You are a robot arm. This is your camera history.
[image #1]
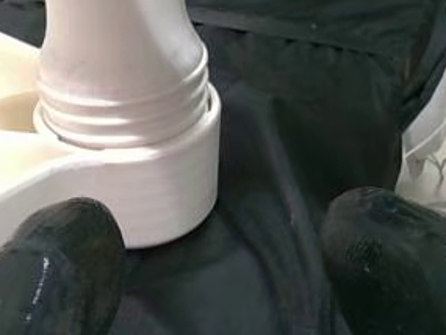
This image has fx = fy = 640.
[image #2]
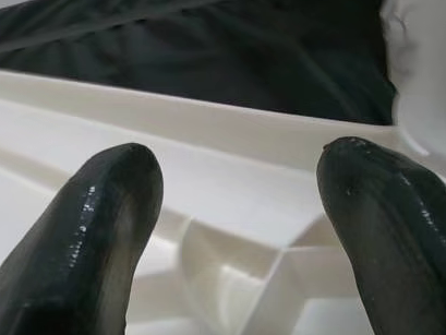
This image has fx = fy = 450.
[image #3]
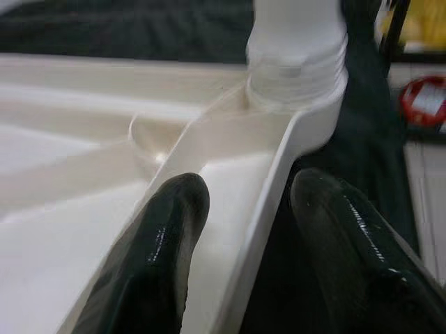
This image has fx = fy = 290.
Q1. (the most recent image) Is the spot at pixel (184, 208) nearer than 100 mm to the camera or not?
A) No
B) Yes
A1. B)

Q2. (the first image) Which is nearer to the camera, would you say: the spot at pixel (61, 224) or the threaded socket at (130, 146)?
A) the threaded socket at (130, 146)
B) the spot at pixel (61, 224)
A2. B)

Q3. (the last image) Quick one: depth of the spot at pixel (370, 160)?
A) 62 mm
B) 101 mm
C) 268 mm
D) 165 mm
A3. D)

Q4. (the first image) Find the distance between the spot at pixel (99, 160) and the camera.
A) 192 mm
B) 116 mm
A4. A)

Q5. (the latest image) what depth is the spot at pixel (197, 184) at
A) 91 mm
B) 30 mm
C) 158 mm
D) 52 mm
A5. A)

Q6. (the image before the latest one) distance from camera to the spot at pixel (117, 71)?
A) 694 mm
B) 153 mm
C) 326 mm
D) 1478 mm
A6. C)

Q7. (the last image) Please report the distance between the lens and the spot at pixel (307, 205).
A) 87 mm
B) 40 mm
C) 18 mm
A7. A)

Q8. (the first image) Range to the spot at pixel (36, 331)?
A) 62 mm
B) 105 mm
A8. A)

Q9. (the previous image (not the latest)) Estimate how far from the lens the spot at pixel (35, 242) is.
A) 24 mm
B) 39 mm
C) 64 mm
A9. C)

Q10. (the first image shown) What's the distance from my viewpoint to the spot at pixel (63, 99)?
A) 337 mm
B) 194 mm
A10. B)

